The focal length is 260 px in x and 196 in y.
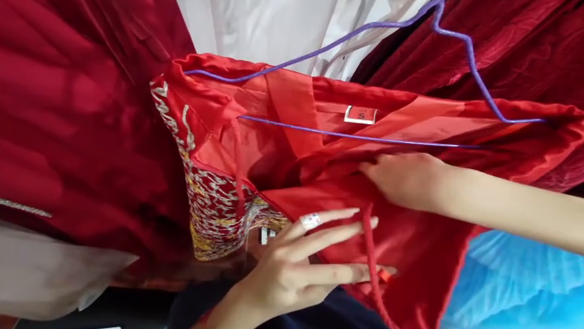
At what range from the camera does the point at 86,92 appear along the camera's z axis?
10.35 inches

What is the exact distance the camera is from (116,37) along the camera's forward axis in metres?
0.24

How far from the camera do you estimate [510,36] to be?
228 mm

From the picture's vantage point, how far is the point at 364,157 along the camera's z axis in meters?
0.37

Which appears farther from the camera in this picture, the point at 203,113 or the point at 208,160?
the point at 208,160

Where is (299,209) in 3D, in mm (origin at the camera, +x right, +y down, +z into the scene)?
(7, 61, 299)

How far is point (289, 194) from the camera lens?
339mm

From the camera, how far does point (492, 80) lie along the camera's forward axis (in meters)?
0.30

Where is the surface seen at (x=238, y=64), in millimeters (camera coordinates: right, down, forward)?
(-47, -114, 201)

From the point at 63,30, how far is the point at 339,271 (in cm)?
36.5

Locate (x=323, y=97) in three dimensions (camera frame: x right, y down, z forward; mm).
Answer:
(31, -84, 234)

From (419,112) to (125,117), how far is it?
37.0cm

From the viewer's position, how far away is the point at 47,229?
51.4cm

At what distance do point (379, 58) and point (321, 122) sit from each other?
313mm

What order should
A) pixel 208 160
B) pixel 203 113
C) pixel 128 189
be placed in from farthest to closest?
pixel 128 189, pixel 208 160, pixel 203 113

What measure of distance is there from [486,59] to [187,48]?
0.44 m

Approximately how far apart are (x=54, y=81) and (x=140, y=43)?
0.385 ft

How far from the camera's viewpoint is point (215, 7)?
0.37 meters

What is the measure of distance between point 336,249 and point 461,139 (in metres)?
0.21

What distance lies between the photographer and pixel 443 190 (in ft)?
0.70

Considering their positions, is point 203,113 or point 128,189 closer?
point 203,113

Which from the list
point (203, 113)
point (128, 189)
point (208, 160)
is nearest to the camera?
point (203, 113)
